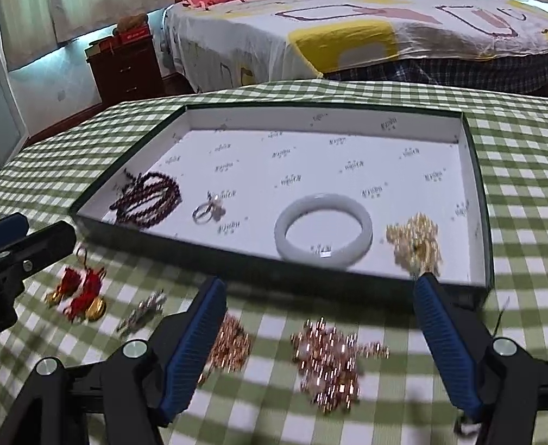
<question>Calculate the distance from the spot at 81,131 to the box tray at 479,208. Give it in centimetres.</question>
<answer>About 61.7 centimetres.</answer>
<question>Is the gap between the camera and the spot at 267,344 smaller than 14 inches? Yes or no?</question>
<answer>Yes.</answer>
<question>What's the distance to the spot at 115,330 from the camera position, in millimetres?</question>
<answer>About 207 millimetres.</answer>
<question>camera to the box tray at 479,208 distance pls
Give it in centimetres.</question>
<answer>About 19.5 centimetres.</answer>
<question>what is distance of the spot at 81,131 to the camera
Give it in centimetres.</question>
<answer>About 52.5 centimetres.</answer>
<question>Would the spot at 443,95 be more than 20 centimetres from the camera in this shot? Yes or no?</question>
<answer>Yes.</answer>
